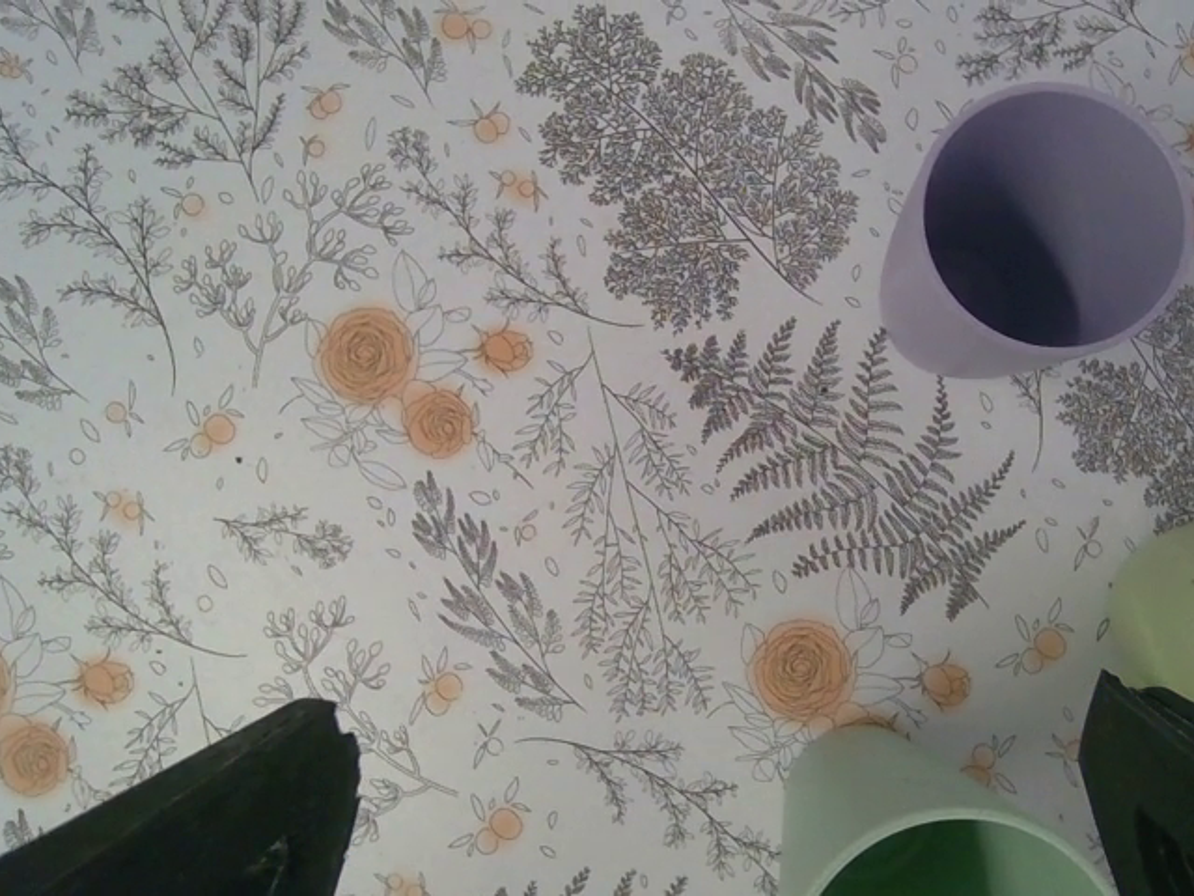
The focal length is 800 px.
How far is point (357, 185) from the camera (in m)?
0.33
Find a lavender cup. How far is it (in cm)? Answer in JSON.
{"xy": [1043, 234], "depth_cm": 28.5}
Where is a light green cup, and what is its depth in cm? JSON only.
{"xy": [872, 816], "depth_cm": 19.8}
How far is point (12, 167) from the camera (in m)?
0.32
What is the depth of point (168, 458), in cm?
31.7
